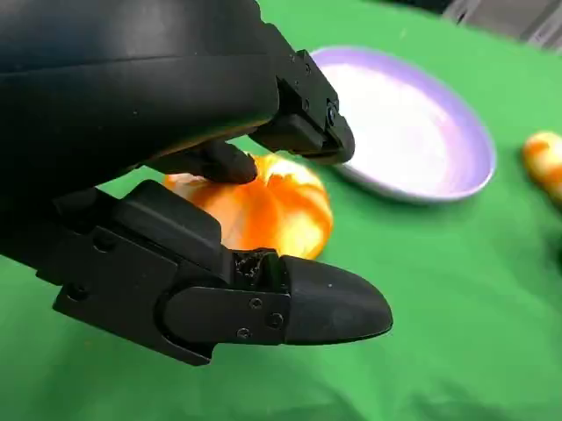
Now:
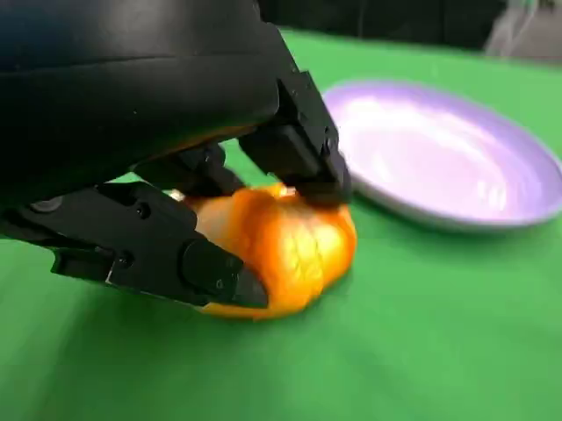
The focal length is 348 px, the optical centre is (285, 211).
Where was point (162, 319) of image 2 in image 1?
hidden
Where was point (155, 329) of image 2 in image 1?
hidden
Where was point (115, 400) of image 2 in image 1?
hidden
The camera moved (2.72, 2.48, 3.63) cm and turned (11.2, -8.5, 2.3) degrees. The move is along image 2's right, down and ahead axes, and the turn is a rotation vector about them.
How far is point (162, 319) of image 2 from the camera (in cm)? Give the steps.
Same point in image 1: hidden, so can't triangulate
Depth by eye ≈ 14.9 cm
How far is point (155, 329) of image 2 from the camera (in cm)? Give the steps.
Same point in image 1: hidden, so can't triangulate
Depth by eye ≈ 14.6 cm
